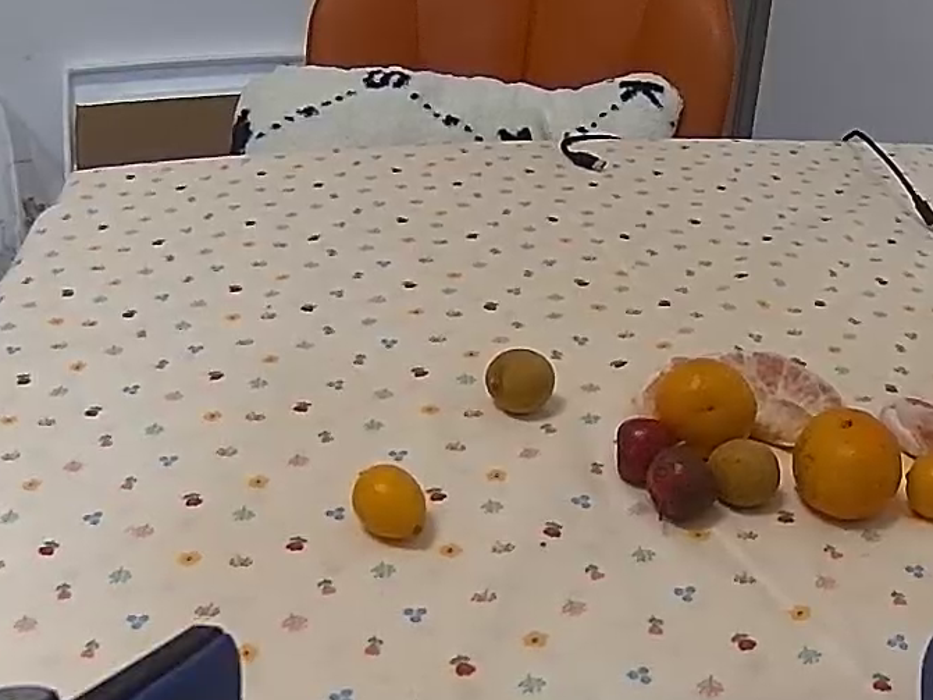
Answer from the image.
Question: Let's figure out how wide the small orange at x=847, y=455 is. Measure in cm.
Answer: Somewhere near 4.1 centimeters.

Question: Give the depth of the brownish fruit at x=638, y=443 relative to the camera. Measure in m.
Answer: The camera is 0.388 meters from the brownish fruit at x=638, y=443.

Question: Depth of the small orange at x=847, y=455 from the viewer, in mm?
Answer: Maybe 373 millimeters.

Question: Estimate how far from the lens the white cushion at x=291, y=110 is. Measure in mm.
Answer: The depth is 1035 millimeters.

